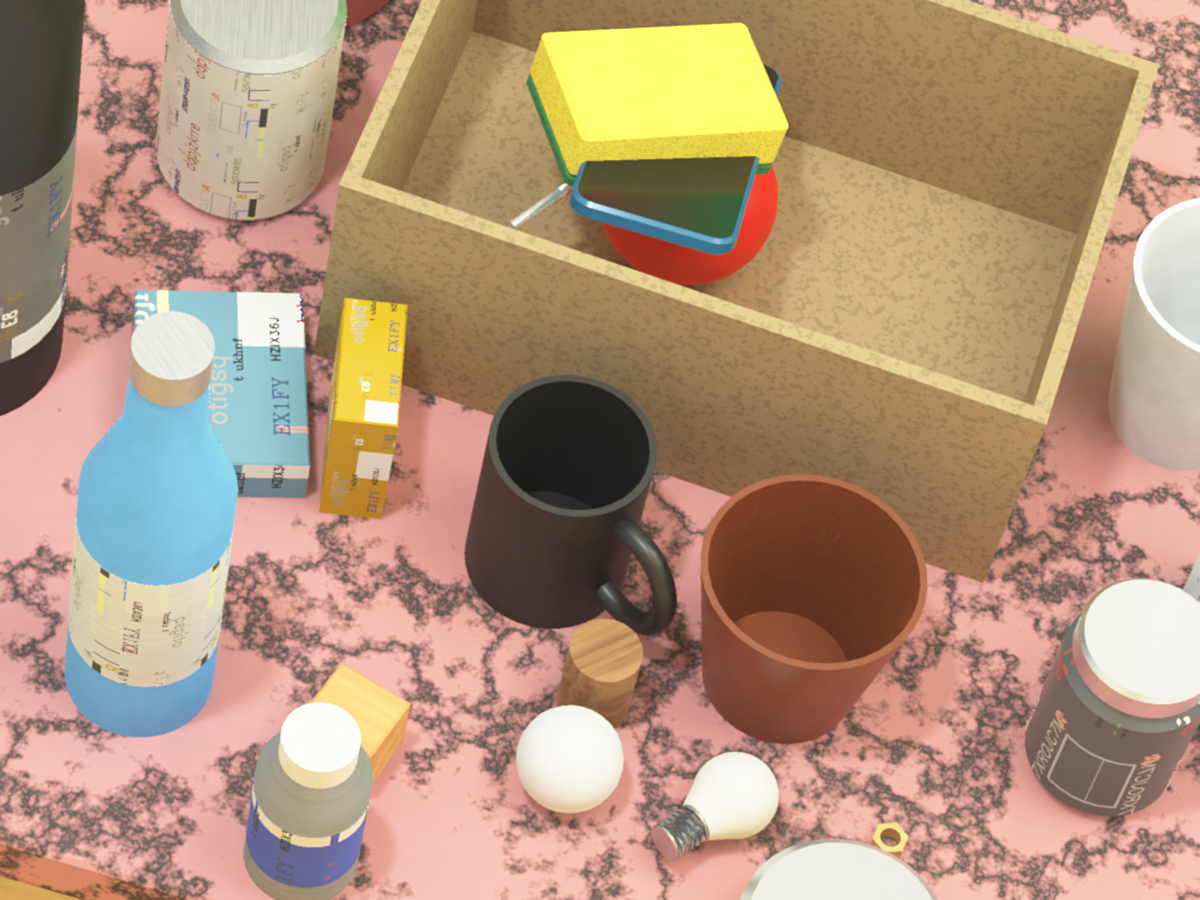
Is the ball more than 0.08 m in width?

No

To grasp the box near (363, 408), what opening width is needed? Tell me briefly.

The box near (363, 408) is roughly 0.03 m across.

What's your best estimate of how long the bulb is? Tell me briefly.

The true length of the bulb, not its pixel size, is 0.05 m.

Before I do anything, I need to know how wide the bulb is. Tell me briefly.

The real-world width of the bulb is close to 0.03 m.

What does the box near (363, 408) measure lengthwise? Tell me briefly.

The real-world length of the box near (363, 408) comes to approximately 0.09 m.

